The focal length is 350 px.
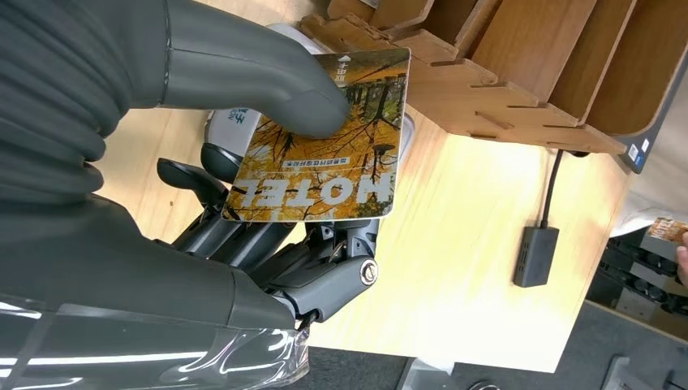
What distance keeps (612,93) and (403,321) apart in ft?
0.858

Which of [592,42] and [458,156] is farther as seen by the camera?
[458,156]

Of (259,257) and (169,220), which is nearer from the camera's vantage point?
(259,257)

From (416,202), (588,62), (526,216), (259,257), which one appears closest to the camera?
(259,257)

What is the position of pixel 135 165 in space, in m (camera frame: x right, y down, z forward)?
(-0.119, -0.020, 0.199)

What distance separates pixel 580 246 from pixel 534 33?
558mm

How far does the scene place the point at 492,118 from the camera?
0.802 feet

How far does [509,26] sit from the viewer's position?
0.226 meters

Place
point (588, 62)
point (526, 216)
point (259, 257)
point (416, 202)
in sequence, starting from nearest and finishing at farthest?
point (259, 257) → point (588, 62) → point (416, 202) → point (526, 216)

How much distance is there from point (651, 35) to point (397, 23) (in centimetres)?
15.5

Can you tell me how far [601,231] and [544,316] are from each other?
241mm

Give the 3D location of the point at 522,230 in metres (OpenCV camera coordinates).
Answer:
(0.251, 0.043, 0.485)

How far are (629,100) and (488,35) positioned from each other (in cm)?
9.2

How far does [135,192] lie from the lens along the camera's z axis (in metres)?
0.202

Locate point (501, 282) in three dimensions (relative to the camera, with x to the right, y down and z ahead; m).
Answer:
(0.217, 0.113, 0.475)

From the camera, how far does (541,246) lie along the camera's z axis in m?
0.491

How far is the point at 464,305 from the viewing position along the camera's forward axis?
428 millimetres

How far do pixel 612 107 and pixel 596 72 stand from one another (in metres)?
0.027

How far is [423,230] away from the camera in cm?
35.3

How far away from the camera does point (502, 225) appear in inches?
17.63

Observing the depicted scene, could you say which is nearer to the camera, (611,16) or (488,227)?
(611,16)

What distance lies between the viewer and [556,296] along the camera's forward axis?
608 millimetres

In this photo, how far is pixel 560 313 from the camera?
0.635 m
